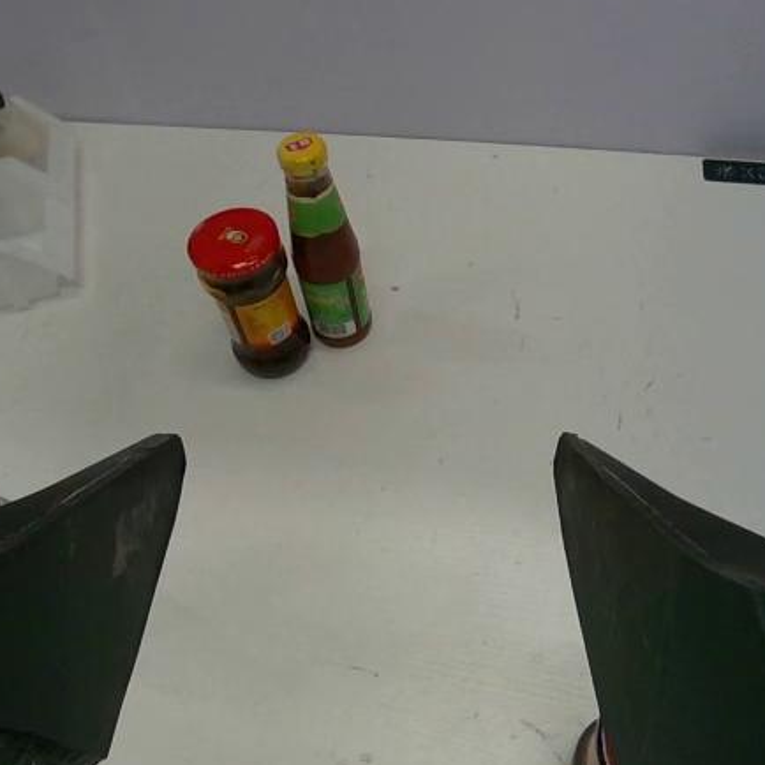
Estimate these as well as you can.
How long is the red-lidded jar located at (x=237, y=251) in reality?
14.2 centimetres
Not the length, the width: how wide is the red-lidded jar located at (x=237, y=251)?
5.6 centimetres
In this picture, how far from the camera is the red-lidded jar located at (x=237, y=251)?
48.0 centimetres
